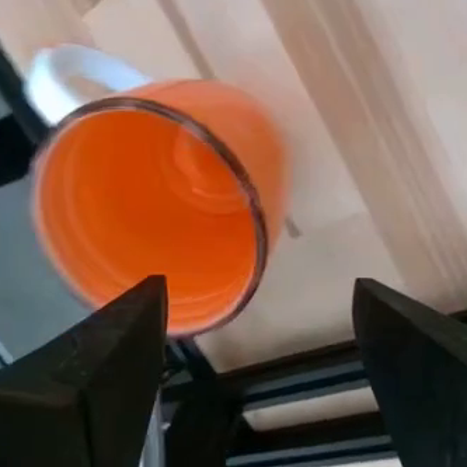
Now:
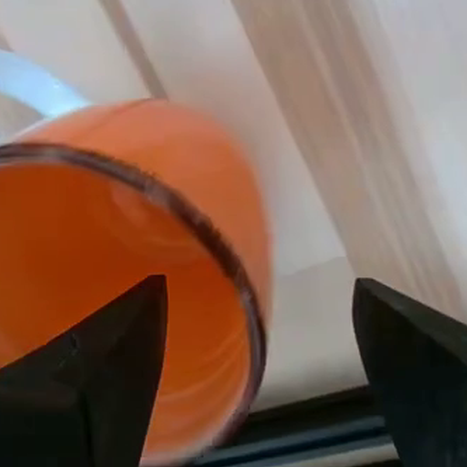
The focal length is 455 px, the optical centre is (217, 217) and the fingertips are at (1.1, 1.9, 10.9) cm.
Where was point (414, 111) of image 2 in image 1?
[416, 84]
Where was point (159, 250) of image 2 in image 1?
[208, 202]
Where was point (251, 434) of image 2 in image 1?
[285, 371]
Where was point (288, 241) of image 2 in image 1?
[319, 199]
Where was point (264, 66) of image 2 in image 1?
[290, 53]
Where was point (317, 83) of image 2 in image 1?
[333, 65]
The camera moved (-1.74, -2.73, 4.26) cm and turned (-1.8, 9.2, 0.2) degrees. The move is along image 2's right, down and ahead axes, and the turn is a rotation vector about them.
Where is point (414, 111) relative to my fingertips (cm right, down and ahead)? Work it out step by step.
In image 1: (416, 84)
Lens distortion: small
Without the rotation = (416, 84) rotated by (1.8, -9.2, -0.2) degrees = (335, 75)
Parallax in x = 335 - 414 = -79 px
Pixels from centre = 335 - 217 = 118 px
Depth = (focal length * move right - pixels from centre * move ahead) / parallax = (455 * (-1.74) - 118 * 4.26) / (-79) = (-791.7 - 502.68) / (-79) = -1294.38 / (-79) = 16.4 cm
Right of the camera = (x - centre x) * depth / focal length = (414 - 217) * 16.4 / 455 = 7.1 cm
Down from the camera = (y - centre y) * depth / focal length = (111 - 217) * 16.4 / 455 = -3.8 cm
From the fingertips = (right, down, depth) - fingertips = (7.1, -3.8, 16.4) - (1.1, 1.9, 10.9) = (6.0, -5.7, 5.5) cm
If I closed now, would that point be between the fingertips? no
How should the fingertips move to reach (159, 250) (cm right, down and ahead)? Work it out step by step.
In image 1: (208, 202)
Lens distortion: small
Without the rotation = (208, 202) rotated by (1.8, -9.2, -0.2) degrees = (134, 187)
Parallax in y = 187 - 250 = -63 px
Pixels from centre = 187 - 217 = -30 px
Depth = (focal length * move down - pixels from centre * move ahead) / parallax = (455 * (-2.73) - (-30) * 4.26) / (-63) = (-1242.15 - (-127.8)) / (-63) = -1114.35 / (-63) = 17.7 cm
Right of the camera = (x - centre x) * depth / focal length = (159 - 217) * 17.7 / 455 = -2.3 cm
Down from the camera = (y - centre y) * depth / focal length = (250 - 217) * 17.7 / 455 = 1.3 cm
From the fingertips = (right, down, depth) - fingertips = (-2.3, 1.3, 17.7) - (1.1, 1.9, 10.9) = (-3.4, -0.6, 6.8) cm
If I closed now, would that point be between the fingertips? no
